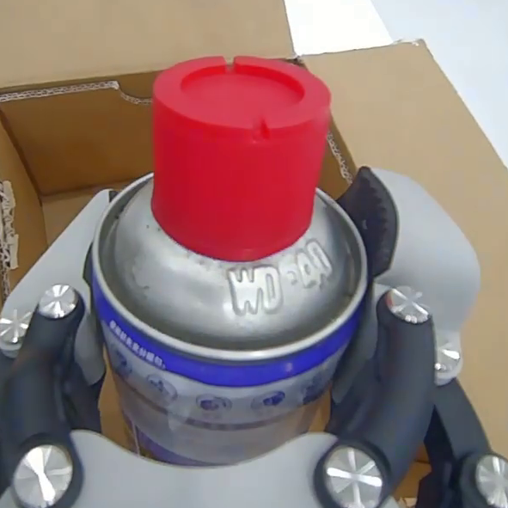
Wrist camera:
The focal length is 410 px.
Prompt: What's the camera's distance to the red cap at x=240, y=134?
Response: 6.9 centimetres

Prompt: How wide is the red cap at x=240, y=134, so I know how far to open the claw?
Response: 3.3 centimetres

